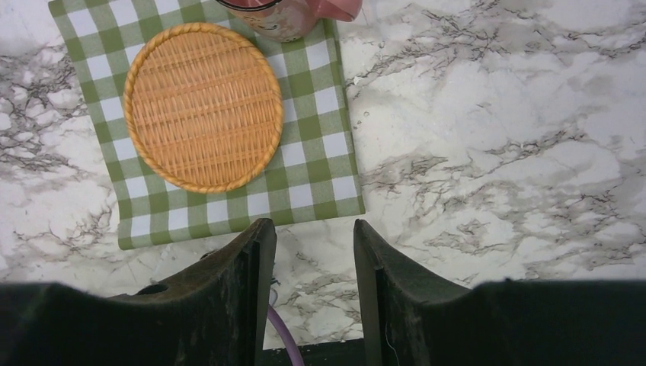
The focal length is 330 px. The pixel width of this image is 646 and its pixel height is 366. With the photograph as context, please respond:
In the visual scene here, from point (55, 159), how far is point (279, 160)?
0.287 metres

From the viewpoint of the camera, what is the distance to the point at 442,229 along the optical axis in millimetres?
380

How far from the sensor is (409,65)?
34.6cm

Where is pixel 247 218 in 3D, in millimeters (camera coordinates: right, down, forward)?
(-89, 38, 377)

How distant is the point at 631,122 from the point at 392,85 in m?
0.247

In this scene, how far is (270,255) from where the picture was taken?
13.8 cm

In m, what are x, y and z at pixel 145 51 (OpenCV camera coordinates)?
(-0.188, -0.140, 0.343)

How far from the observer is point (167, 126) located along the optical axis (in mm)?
369

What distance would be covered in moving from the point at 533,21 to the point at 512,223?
0.210 meters

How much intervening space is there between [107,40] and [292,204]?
0.914 ft

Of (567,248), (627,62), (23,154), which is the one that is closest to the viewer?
(627,62)

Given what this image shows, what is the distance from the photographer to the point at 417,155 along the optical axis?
0.365 metres

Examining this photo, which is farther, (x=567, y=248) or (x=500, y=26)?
(x=567, y=248)

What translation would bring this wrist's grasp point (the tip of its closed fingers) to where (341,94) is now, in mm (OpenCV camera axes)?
(23, -113, 196)

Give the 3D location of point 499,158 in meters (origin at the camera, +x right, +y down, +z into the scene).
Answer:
(0.190, -0.028, 0.357)

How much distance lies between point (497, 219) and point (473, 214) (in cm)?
2.8

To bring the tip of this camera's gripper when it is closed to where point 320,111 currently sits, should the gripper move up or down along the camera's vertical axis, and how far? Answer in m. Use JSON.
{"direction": "up", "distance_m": 0.097}

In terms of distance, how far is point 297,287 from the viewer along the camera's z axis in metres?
0.413

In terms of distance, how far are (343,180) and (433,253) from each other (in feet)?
0.454

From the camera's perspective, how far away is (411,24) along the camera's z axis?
1.108ft

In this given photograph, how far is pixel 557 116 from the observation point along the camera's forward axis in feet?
1.123

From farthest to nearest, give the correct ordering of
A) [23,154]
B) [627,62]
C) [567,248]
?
[23,154] → [567,248] → [627,62]

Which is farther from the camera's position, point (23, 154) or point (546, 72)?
point (23, 154)

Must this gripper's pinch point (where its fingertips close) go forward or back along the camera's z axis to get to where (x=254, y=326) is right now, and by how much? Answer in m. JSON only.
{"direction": "back", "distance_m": 0.045}

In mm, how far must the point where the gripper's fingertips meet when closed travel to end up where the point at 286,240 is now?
260

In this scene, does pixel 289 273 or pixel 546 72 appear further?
pixel 289 273

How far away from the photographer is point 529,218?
1.204 feet
